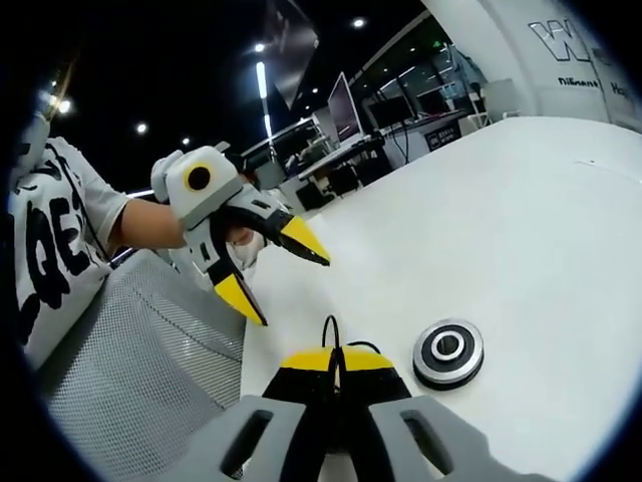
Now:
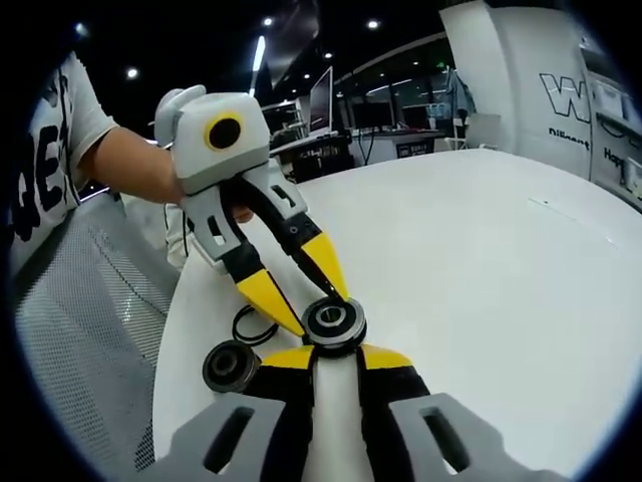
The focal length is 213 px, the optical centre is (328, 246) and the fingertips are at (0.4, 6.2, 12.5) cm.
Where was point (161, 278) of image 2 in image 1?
[221, 321]
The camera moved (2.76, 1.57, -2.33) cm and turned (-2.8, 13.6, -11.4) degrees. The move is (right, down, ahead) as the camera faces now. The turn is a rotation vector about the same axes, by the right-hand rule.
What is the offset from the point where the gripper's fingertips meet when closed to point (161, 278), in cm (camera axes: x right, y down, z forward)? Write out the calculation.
Same point in image 1: (221, 321)
Lens distortion: too large to triangulate
Depth: about 23.1 cm
Right of the camera: about -23.9 cm
Down from the camera: about 4.5 cm
From the fingertips = (right, down, depth) - fingertips = (-23.9, 4.5, 23.1) - (0.4, 6.2, 12.5) = (-24.3, -1.7, 10.6) cm
Between the fingers? no
